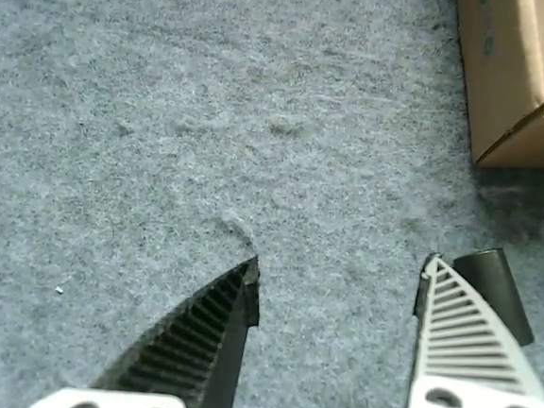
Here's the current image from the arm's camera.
the spot at 107,258 range from camera (millimeters):
176
viewer distance to the spot at 15,311 (millimeters):
173
est. distance the spot at 338,168 to the spot at 449,254 (millimeters):
56
the spot at 449,254 range from camera (millimeters):
166
range the spot at 105,142 to the spot at 15,311 (millimeters):
78
camera range to the spot at 51,325 (millimeters):
171
distance camera to the spot at 338,168 (millimeters):
179
